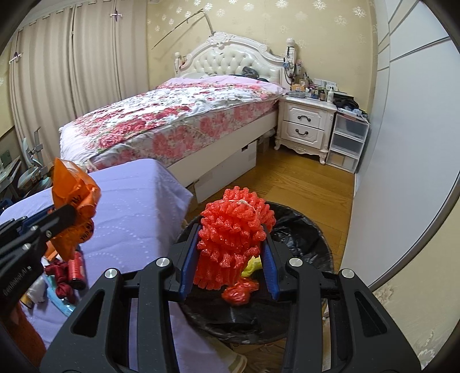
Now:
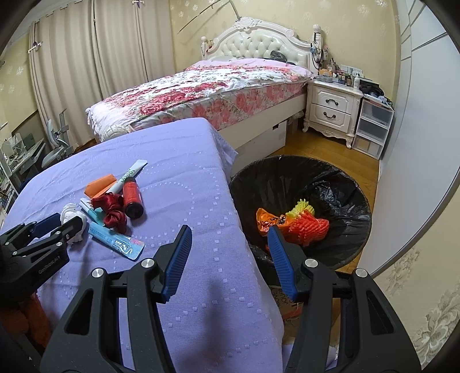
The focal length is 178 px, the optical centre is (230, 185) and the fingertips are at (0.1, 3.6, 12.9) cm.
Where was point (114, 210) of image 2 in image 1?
[62, 282]
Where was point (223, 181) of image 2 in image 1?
[155, 257]
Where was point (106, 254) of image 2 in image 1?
[63, 319]
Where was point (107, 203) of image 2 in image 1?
[56, 273]
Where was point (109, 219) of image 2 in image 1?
[59, 291]
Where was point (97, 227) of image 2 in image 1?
[52, 294]
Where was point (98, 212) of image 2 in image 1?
[52, 277]
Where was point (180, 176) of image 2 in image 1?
[116, 247]
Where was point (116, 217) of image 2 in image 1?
[64, 291]
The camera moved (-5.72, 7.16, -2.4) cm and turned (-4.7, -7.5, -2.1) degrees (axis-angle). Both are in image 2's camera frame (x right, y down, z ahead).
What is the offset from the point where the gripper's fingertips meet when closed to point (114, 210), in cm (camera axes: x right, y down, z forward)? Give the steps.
Match in image 1: (62, 282)
Lens distortion: too large to triangulate
Depth by eye: about 17.2 cm
Right of the camera: about -13.4 cm
Down from the camera: about 2.9 cm
Offset = (right, down, depth) - fingertips = (-13.4, 2.9, 17.2) - (0.1, 3.6, 12.9) = (-13.5, -0.7, 4.3) cm
Would the fingertips close on that exact spot? no
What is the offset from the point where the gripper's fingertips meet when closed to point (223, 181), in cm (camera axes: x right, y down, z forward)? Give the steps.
Match in image 1: (155, 257)
Lens distortion: too large to triangulate
Depth by eye: about 22.5 cm
Right of the camera = (x - centre x) * depth / focal length = (223 - 230) * 22.5 / 178 = -0.9 cm
Down from the camera = (y - centre y) * depth / focal length = (181 - 185) * 22.5 / 178 = -0.5 cm
Offset = (right, down, depth) - fingertips = (-0.9, -0.5, 22.5) - (0.1, 3.6, 12.9) = (-1.0, -4.1, 9.6) cm
Would the fingertips close on that exact spot? no
